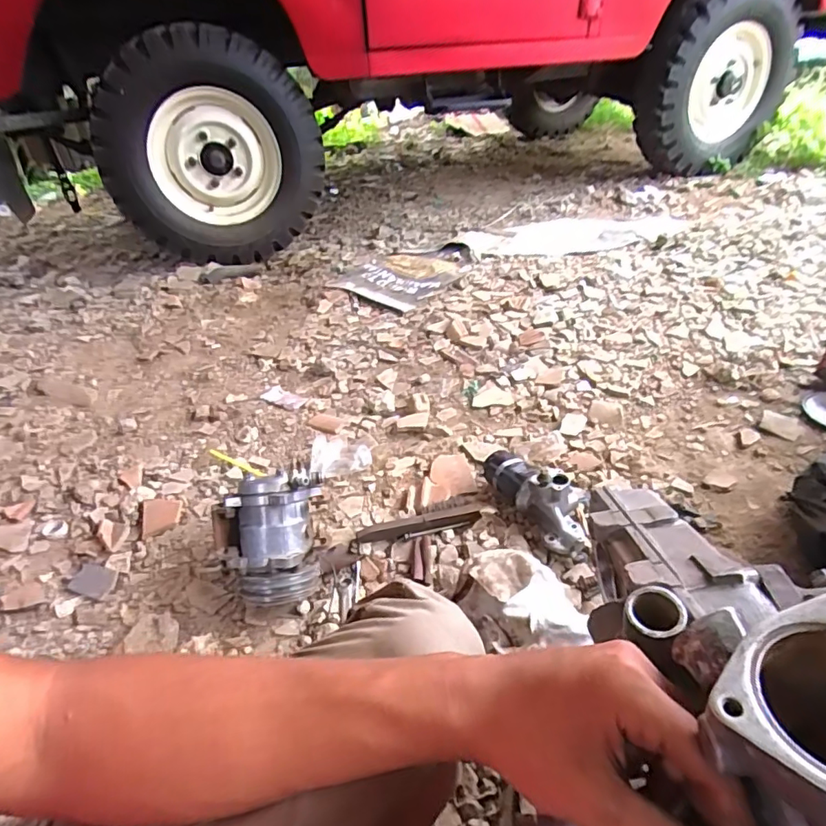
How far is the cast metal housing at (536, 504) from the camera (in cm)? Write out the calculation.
Edge pixels: (497, 450), (588, 549)
Physical size ≈ 24.8 cm
Size in pixels = √((588 − 497)² + (549 − 450)²) = 134 px
Focal length ≈ 520 px
Depth = focal length × physical size ÷ size in pixels = 520 × 24.8 ÷ 134 = 96.2 cm
